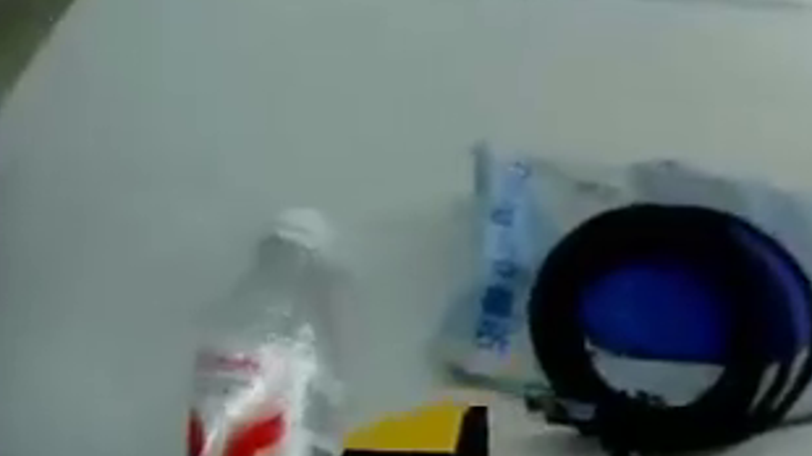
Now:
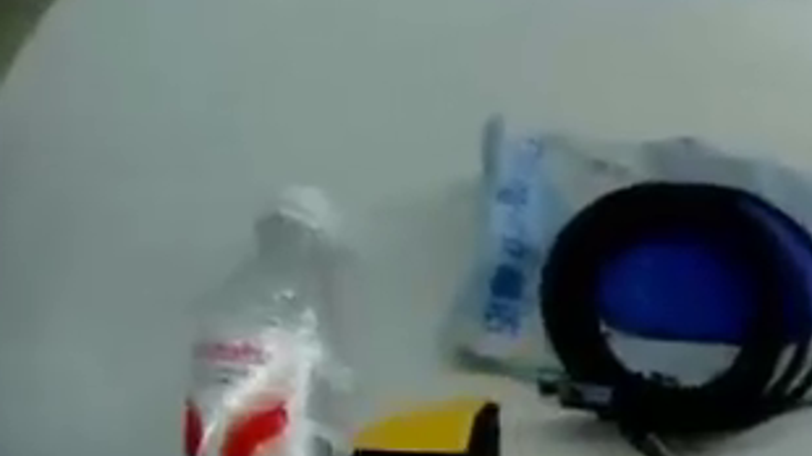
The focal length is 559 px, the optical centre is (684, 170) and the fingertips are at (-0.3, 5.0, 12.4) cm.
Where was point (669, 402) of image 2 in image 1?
[652, 420]
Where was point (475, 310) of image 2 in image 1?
[466, 328]
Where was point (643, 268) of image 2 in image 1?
[626, 290]
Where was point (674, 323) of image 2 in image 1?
[657, 344]
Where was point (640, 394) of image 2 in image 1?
[623, 411]
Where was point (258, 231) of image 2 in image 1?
[257, 249]
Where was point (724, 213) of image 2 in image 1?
[709, 237]
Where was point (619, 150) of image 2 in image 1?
[608, 172]
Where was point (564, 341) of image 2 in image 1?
[550, 359]
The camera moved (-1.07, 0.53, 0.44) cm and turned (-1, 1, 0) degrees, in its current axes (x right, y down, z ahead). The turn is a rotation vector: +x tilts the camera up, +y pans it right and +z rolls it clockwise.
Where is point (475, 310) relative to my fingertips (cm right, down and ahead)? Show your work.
Match in image 1: (466, 328)
Lens distortion: too large to triangulate
Depth: about 19.6 cm
Right of the camera: about -7.9 cm
Down from the camera: about 5.3 cm
Offset = (right, down, depth) - fingertips = (-7.9, 5.3, 19.6) - (-0.3, 5.0, 12.4) = (-7.6, 0.3, 7.2) cm
Would closing now pinch that exact spot? no
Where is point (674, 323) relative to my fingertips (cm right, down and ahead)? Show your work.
Match in image 1: (657, 344)
Lens distortion: small
Corrected for the turn = (657, 344) rotated by (1, -1, 0) degrees = (647, 334)
Parallax in x = 647 - 674 = -27 px
Pixels from centre = 647 - 684 = -37 px
Depth = (focal length * move right - pixels from centre * move ahead) / parallax = (559 * (-1.07) - (-37) * 0.44) / (-27) = (-598.13 - (-16.28)) / (-27) = -581.85 / (-27) = 21.6 cm
Right of the camera: about -0.4 cm
Down from the camera: about 6.1 cm
Offset = (right, down, depth) - fingertips = (-0.4, 6.1, 21.6) - (-0.3, 5.0, 12.4) = (-0.1, 1.1, 9.2) cm
Would closing now pinch that exact spot? no
